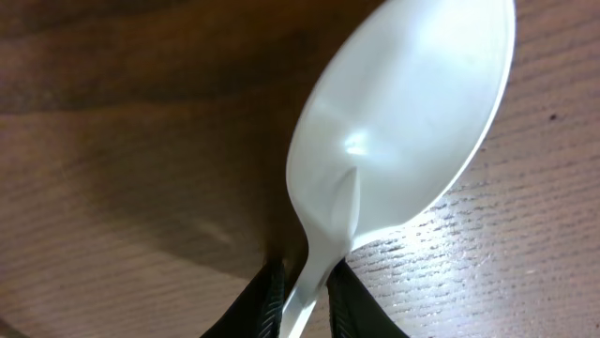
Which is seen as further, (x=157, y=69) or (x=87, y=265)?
(x=87, y=265)

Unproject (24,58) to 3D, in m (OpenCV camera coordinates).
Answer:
(-0.061, -0.024, 0.066)

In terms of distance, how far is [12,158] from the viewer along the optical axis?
7.7 centimetres

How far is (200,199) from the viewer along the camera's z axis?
8.3 centimetres

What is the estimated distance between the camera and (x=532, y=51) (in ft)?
0.21

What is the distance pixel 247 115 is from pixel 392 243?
55 millimetres

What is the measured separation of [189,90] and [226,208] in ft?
0.11

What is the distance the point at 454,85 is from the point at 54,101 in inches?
3.51

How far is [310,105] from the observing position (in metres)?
0.06

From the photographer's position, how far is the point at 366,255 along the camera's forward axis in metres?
0.09

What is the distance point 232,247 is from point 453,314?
79mm

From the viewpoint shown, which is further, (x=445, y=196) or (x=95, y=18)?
(x=445, y=196)

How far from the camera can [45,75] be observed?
0.07 meters

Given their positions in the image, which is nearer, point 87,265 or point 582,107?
point 582,107

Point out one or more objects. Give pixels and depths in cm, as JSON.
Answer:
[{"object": "white plastic spoon", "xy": [403, 141], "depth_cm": 6.9}]

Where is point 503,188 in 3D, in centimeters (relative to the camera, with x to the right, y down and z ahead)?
(5.4, 0.5, 8.1)

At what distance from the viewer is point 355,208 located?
7.6cm

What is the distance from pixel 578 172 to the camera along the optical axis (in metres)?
0.08
